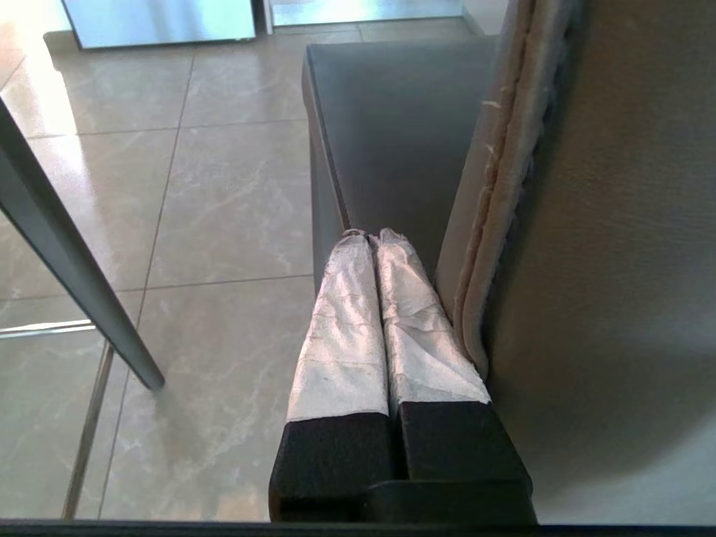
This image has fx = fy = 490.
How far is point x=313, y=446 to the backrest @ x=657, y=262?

~0.064 metres

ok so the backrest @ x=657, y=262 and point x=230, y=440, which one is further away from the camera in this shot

Point x=230, y=440

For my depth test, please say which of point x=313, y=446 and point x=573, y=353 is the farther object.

Point x=573, y=353

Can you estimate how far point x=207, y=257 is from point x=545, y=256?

~1.041 metres

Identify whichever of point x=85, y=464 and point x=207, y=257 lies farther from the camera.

Point x=207, y=257

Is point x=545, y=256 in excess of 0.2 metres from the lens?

No

